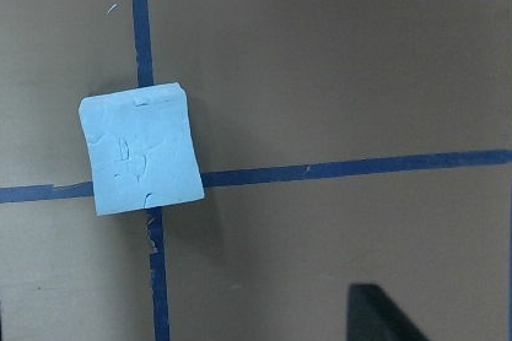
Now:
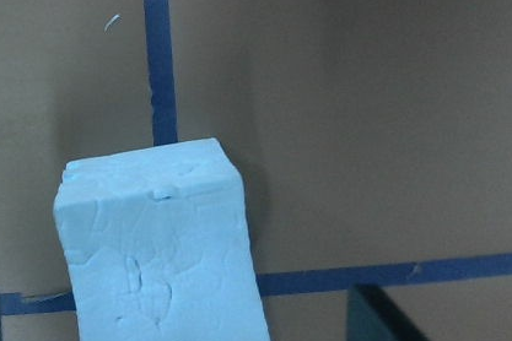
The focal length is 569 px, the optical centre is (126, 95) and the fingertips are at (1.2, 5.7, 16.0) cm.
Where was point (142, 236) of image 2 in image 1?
[129, 127]
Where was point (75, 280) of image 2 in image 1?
[91, 152]
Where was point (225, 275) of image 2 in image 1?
[176, 149]
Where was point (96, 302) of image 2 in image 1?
[103, 165]
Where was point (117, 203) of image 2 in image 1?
[115, 107]
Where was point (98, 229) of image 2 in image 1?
[104, 122]
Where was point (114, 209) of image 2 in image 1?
[113, 110]
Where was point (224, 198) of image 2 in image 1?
[175, 104]
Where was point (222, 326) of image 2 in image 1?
[175, 180]
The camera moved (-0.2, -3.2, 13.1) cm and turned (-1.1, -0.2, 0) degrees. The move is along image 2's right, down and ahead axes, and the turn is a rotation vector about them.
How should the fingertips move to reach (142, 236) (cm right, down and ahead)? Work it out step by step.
Same point in image 1: (129, 127)
Lens distortion: small
Corrected for the turn = (129, 127) rotated by (1.1, 0.2, 0) degrees = (131, 116)
Shift in y = 116 - 236 = -120 px
Pixels from centre = 116 - 95 = 21 px
Depth = (focal length × move down - pixels from centre × move ahead) / shift = (569 × (-3.2) - 21 × 13.1) / (-120) = (-1820.8 - 275.1) / (-120) = -2095.9 / (-120) = 17.5 cm
Right of the camera = (x - centre x) × depth / focal length = (142 - 126) × 17.5 / 569 = 0.5 cm
Down from the camera = (y - centre y) × depth / focal length = (236 - 95) × 17.5 / 569 = 4.3 cm
Offset = (right, down, depth) - fingertips = (0.5, 4.3, 17.5) - (1.2, 5.7, 16.0) = (-0.7, -1.4, 1.5) cm
If I closed now, would that point be between the fingertips? no
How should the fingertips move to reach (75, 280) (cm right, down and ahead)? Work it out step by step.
Same point in image 1: (91, 152)
Lens distortion: small
Corrected for the turn = (91, 152) rotated by (1.1, 0.2, 0) degrees = (93, 141)
Shift in y = 141 - 280 = -139 px
Pixels from centre = 141 - 95 = 46 px
Depth = (focal length × move down - pixels from centre × move ahead) / shift = (569 × (-3.2) - 46 × 13.1) / (-139) = (-1820.8 - 602.6) / (-139) = -2423.4 / (-139) = 17.4 cm
Right of the camera = (x - centre x) × depth / focal length = (75 - 126) × 17.4 / 569 = -1.6 cm
Down from the camera = (y - centre y) × depth / focal length = (280 - 95) × 17.4 / 569 = 5.7 cm
Offset = (right, down, depth) - fingertips = (-1.6, 5.7, 17.4) - (1.2, 5.7, 16.0) = (-2.8, 0.0, 1.4) cm
If I closed now, would that point be between the fingertips? maybe
